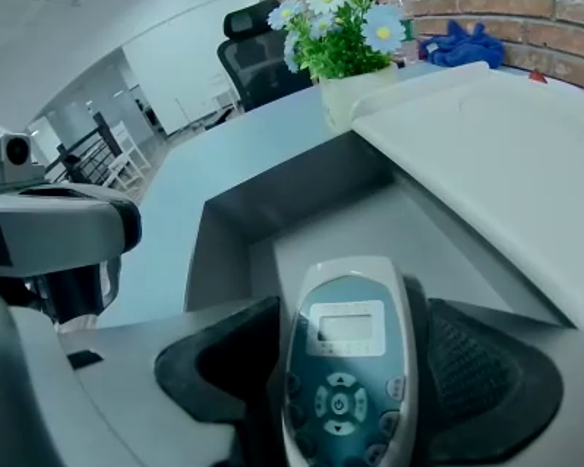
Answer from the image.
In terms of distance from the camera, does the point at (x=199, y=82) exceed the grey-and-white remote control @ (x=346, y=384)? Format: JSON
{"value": true}

